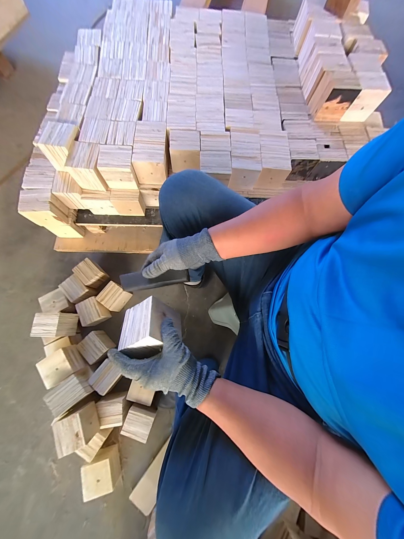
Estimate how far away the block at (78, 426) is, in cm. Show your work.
Endpoints: (54, 443), (98, 418)
Actual size ≈ 16.0 cm
Size in the image = √((98 − 54)² + (443 − 418)²) = 51 px
Focal length ≈ 190 px
Depth = focal length × actual size / size in the image = 190 × 16.0 / 51 = 59.6 cm
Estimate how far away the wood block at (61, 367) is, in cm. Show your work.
Endpoints: (40, 377), (80, 354)
Actual size ≈ 15.7 cm
Size in the image = √((80 − 40)² + (377 − 354)²) = 46 px
Depth = focal length × actual size / size in the image = 190 × 15.7 / 46 = 64.8 cm
